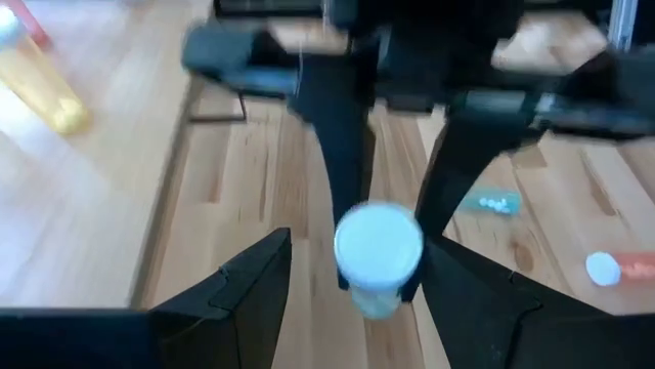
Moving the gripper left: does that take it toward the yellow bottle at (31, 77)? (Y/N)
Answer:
Y
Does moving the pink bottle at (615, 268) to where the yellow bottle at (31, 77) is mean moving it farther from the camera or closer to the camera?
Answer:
closer
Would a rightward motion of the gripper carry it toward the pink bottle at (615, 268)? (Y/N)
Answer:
Y
